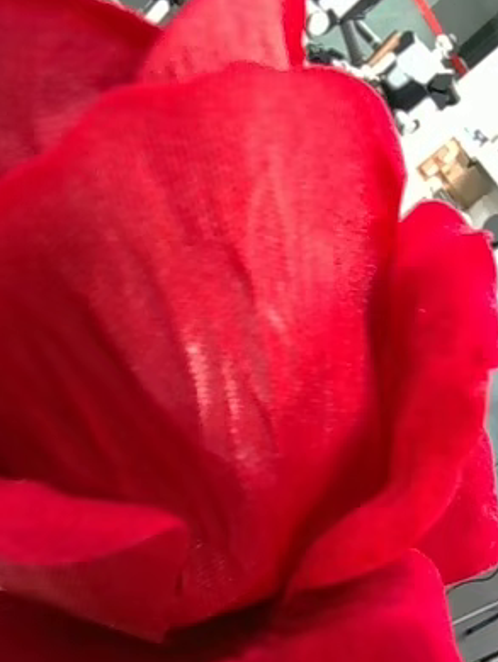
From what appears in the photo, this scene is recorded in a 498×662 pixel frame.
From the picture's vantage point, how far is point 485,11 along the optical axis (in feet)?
20.79

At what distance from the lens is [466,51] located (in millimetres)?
6460

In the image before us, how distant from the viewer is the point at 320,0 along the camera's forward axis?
2401mm

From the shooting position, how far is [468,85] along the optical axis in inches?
245.48
